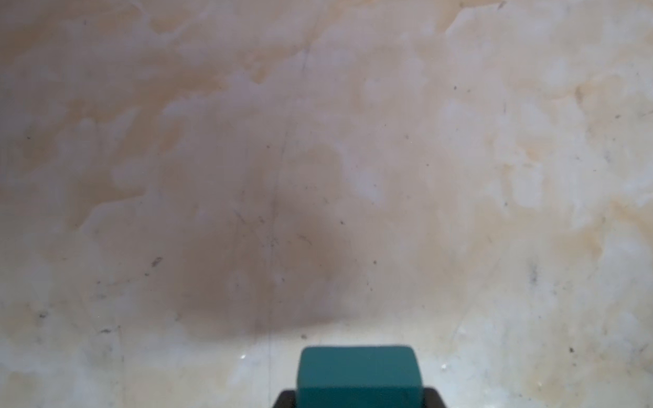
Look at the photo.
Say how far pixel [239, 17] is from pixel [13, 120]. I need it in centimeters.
8.4 cm
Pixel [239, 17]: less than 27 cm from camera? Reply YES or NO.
YES
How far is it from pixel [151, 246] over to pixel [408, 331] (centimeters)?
9.8 cm
